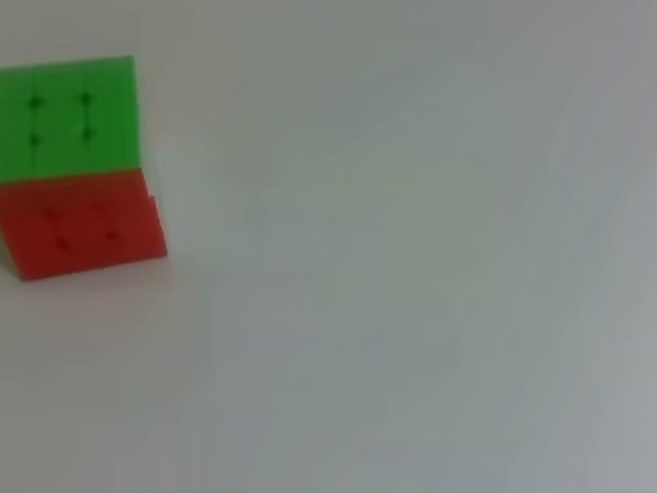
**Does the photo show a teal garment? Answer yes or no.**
No

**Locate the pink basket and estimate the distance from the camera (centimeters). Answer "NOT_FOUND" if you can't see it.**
NOT_FOUND

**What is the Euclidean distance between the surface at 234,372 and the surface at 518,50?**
19 centimetres

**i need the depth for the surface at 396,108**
50 centimetres

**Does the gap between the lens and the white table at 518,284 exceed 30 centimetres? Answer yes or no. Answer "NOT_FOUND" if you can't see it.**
Yes

